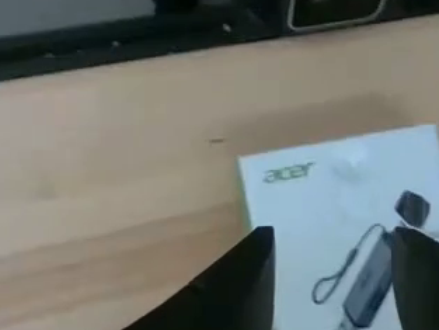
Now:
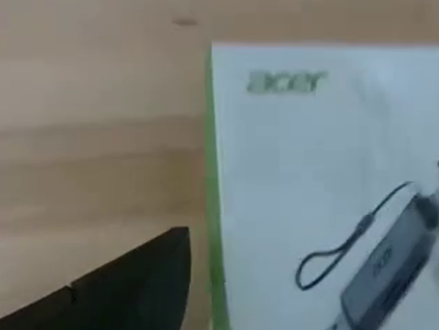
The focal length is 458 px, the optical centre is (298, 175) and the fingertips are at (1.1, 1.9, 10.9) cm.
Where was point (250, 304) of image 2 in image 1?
[286, 317]
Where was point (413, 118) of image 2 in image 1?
[373, 182]
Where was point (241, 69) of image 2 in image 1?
[259, 169]
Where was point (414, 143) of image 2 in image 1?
[377, 198]
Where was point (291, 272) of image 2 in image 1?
[309, 293]
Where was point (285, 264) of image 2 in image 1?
[304, 288]
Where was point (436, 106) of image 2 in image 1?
[388, 170]
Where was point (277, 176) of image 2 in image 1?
[291, 233]
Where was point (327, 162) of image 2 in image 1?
[321, 219]
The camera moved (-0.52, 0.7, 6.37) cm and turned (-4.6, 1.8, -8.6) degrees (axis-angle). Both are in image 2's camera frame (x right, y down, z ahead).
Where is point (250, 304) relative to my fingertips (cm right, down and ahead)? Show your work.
Same point in image 1: (286, 317)
Lens distortion: small
Without the rotation = (286, 317) rotated by (4.6, -1.8, 8.6) degrees = (254, 274)
Parallax in y = 274 - 304 = -30 px
Pixels from centre = 274 - 175 = 99 px
Depth = (focal length · move down - pixels from centre · move ahead) / parallax = (458 · 0.7 - 99 · 6.37) / (-30) = (320.6 - 630.63) / (-30) = -310.03 / (-30) = 10.3 cm
Right of the camera = (x - centre x) · depth / focal length = (250 - 298) · 10.3 / 458 = -1.1 cm
Down from the camera = (y - centre y) · depth / focal length = (304 - 175) · 10.3 / 458 = 2.9 cm
From the fingertips = (right, down, depth) - fingertips = (-1.1, 2.9, 10.3) - (1.1, 1.9, 10.9) = (-2.2, 1.0, -0.6) cm
Would closing now pinch that exact spot? maybe
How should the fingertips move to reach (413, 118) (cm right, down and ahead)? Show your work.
Same point in image 1: (373, 182)
Lens distortion: small
Without the rotation = (373, 182) rotated by (4.6, -1.8, 8.6) degrees = (359, 155)
Parallax in x = 359 - 413 = -54 px
Pixels from centre = 359 - 298 = 61 px
Depth = (focal length · move right - pixels from centre · move ahead) / parallax = (458 · (-0.52) - 61 · 6.37) / (-54) = (-238.16 - 388.57) / (-54) = -626.73 / (-54) = 11.6 cm
Right of the camera = (x - centre x) · depth / focal length = (413 - 298) · 11.6 / 458 = 2.9 cm
Down from the camera = (y - centre y) · depth / focal length = (118 - 175) · 11.6 / 458 = -1.4 cm
From the fingertips = (right, down, depth) - fingertips = (2.9, -1.4, 11.6) - (1.1, 1.9, 10.9) = (1.8, -3.3, 0.7) cm
Would closing now pinch that exact spot? no
